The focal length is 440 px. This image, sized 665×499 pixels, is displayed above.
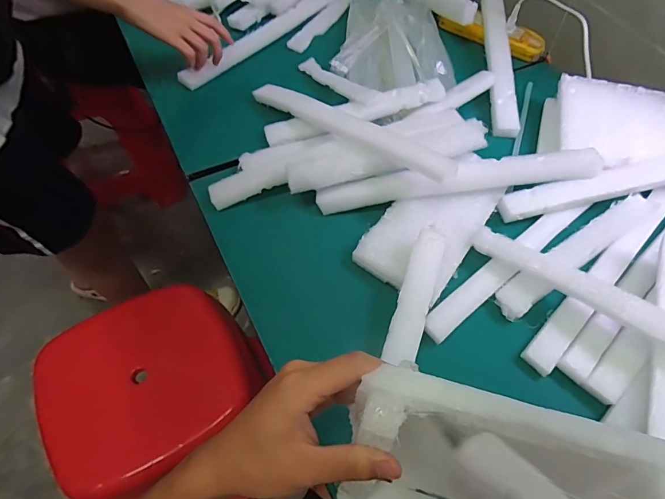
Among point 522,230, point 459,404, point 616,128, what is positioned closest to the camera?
point 459,404

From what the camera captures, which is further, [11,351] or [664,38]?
[11,351]

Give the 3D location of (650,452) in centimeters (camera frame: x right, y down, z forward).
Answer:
(16.7, 10.6, 21.4)

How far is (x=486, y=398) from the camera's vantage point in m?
0.228

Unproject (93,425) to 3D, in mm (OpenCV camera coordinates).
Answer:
(-358, 266, 705)

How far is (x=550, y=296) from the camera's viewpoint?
0.459 metres

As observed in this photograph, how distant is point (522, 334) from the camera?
438 millimetres

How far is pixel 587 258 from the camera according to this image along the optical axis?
1.538ft

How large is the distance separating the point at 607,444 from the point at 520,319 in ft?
0.775

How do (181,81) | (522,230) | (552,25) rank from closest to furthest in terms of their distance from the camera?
(522,230)
(181,81)
(552,25)

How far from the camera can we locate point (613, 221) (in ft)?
1.620

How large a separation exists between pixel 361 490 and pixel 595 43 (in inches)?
33.26

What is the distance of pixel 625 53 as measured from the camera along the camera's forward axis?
72.6cm

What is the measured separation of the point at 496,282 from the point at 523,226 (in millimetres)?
97

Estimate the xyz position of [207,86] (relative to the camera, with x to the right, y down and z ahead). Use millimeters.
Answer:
(-177, -234, 652)

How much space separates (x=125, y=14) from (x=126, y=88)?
2.821ft

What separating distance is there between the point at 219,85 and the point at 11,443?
1.061 metres

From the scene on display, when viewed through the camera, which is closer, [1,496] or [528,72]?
[528,72]

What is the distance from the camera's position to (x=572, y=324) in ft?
1.417

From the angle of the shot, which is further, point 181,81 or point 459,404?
point 181,81

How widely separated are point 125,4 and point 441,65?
16.74 inches

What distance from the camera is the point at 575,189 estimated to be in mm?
501

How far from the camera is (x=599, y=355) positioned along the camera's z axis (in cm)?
41.0
